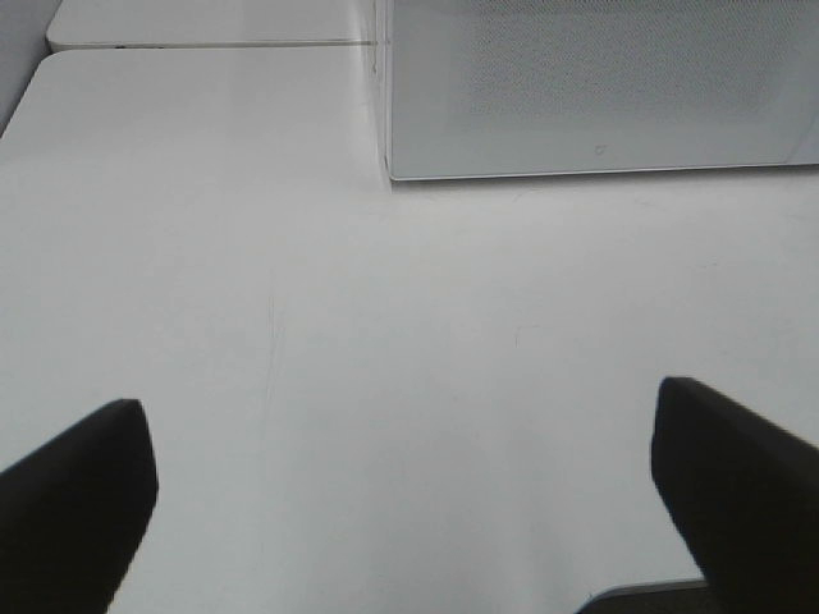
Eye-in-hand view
(1) Determine if the end effector, advanced 590 millimetres along its pointing direction, would still be short of the white microwave @ (x=499, y=88). (Y/N)
Solution: N
(2) how far to strafe and how far to raise or lower to aim at the white microwave @ (x=499, y=88)
Report lengths in mm.
Solution: Getting the TCP in line with the white microwave @ (x=499, y=88) takes 75 millimetres to the right and 37 millimetres up.
